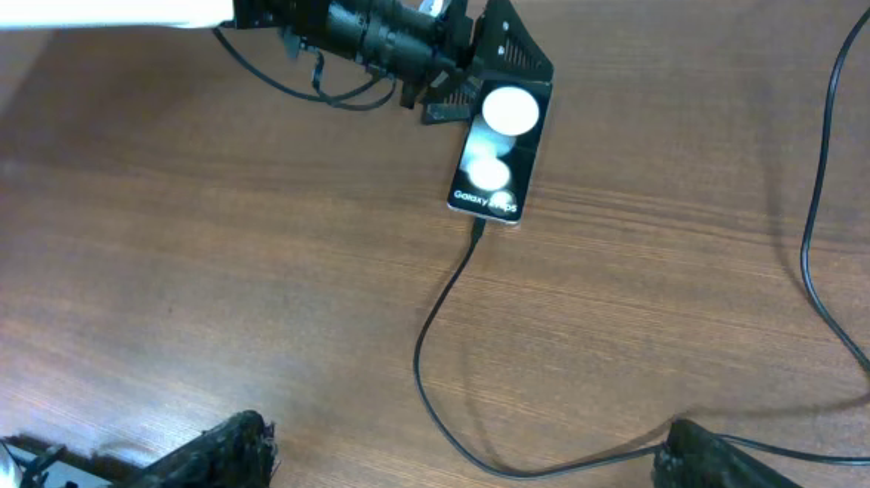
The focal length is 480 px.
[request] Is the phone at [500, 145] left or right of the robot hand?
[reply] right
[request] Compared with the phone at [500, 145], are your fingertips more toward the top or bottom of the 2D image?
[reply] bottom
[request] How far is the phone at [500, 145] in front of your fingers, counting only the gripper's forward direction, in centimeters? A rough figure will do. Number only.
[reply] 41
